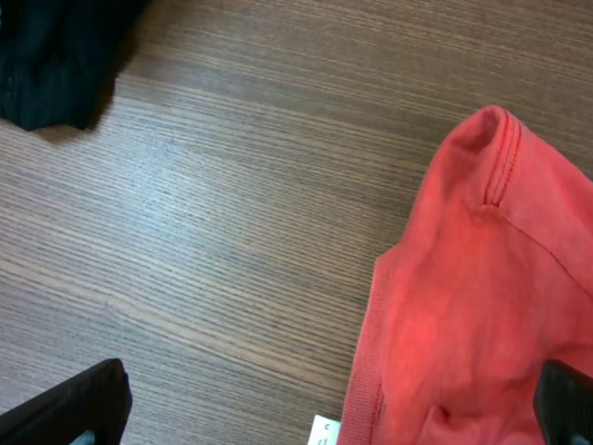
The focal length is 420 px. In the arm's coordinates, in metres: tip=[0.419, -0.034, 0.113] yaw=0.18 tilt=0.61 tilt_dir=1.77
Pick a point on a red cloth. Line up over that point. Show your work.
Red cloth: pixel (530, 276)
Where the gripper would land: (336, 336)
Offset right in the image: about 0.093 m
Offset up in the image: about 0.031 m
Image right, in the arm's axes = (cos(yaw), sin(yaw)) = (cos(0.18), sin(0.18)) = (0.984, 0.179)
Image up, in the arm's axes = (-sin(yaw), cos(yaw)) = (-0.179, 0.984)
Move = offset right * image right + offset up * image up = 0.093 * (0.984, 0.179) + 0.031 * (-0.179, 0.984) = (0.086, 0.047) m
Goal = tip + move = (0.419, -0.034) + (0.086, 0.047) = (0.505, 0.013) m
Length of the move = sqrt(0.086^2 + 0.047^2) = 0.098 m
Lined up before the move (within 0.02 m)? 0.098 >= 0.02, so no
